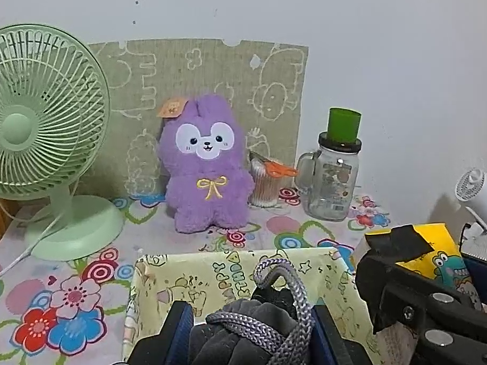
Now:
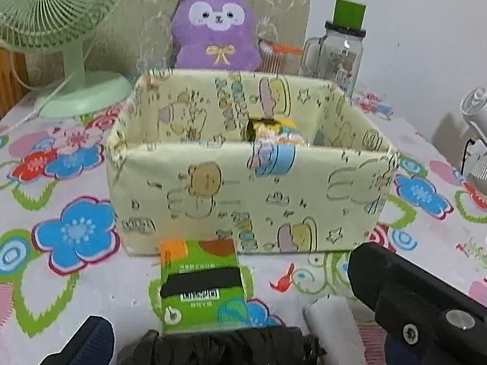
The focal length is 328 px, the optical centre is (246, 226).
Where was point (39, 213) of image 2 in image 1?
out of view
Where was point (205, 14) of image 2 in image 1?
[193, 140]
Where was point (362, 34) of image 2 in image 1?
[357, 147]
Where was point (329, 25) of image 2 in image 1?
[323, 140]
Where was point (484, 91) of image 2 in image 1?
[478, 173]
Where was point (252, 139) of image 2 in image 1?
hidden
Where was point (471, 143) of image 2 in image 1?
[467, 227]
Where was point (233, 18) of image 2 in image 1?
[223, 142]
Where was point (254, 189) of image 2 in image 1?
out of view
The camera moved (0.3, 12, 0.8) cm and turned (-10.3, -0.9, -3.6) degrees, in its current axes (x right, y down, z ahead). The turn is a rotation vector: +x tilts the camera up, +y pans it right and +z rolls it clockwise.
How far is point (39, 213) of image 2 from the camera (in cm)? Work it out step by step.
In image 1: out of view, so can't triangulate
Depth: about 26.4 cm
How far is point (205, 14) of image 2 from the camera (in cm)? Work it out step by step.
In image 1: (193, 140)
Lens distortion: too large to triangulate
Depth: about 43.8 cm
